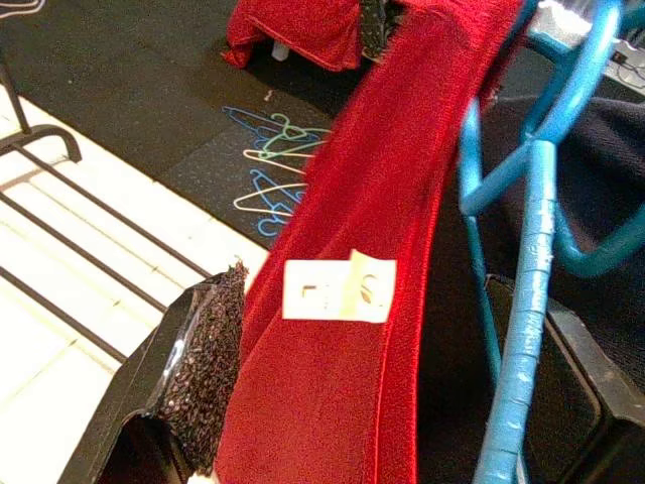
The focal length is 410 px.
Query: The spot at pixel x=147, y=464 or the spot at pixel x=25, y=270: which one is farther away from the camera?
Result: The spot at pixel x=25, y=270
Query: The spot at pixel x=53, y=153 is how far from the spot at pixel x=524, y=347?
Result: 1190 mm
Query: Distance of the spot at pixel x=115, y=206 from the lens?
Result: 968 mm
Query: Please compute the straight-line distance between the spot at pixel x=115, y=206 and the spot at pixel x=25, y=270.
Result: 228 mm
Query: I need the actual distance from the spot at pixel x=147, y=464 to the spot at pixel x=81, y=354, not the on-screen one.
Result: 827 mm
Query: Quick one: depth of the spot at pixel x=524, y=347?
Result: 76 mm
